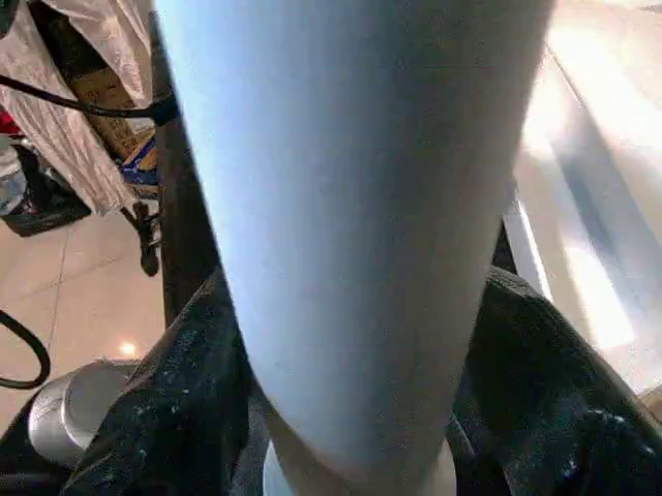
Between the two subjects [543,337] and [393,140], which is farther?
[543,337]

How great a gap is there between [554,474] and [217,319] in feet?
0.197

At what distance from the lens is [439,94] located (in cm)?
4.2

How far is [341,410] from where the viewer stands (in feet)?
0.221

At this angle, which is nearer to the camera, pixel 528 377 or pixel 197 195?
pixel 528 377

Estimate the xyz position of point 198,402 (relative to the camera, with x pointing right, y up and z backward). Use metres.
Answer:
(-0.020, -0.023, -0.061)

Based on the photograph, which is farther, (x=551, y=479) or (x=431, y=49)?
(x=551, y=479)

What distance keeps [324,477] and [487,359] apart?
0.135ft

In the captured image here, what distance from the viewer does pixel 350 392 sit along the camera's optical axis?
0.064 m

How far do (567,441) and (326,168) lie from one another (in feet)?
0.180

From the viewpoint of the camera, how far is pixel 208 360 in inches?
2.59

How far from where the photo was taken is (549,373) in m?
0.065

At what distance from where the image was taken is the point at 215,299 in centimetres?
7.8

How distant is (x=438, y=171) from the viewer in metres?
0.046

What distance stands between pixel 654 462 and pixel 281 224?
5.7 cm

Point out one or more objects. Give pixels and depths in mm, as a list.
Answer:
- leg [351, 238]: 50 mm

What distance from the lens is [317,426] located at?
7.2 centimetres

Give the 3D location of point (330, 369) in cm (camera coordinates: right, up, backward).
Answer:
(0.0, -1.8, -6.2)
